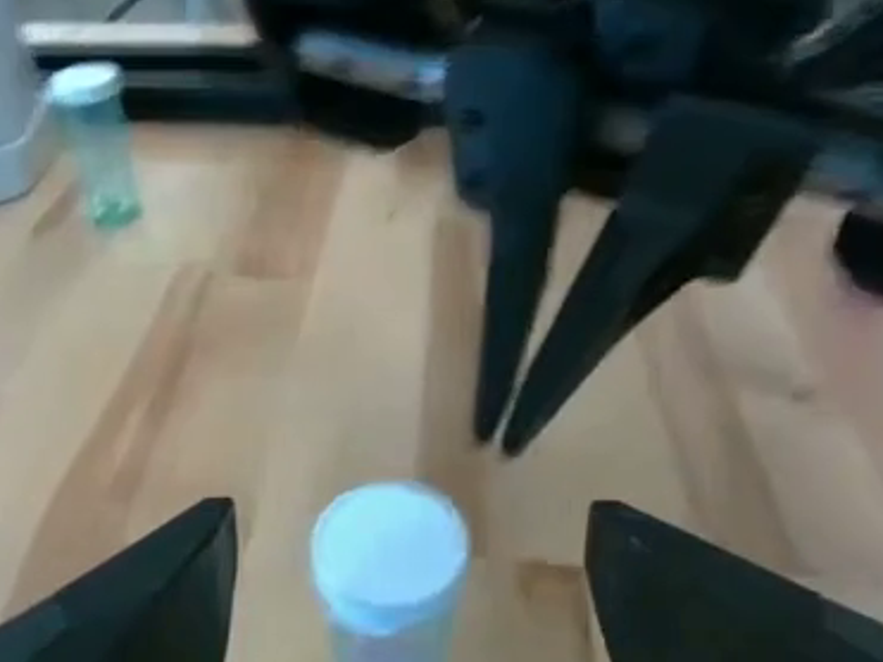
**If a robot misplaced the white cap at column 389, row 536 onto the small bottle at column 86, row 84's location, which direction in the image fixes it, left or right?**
Right.

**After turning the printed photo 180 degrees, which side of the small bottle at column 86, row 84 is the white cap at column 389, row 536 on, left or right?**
Left.

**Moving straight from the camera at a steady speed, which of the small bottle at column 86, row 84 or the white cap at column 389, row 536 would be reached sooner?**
The white cap.

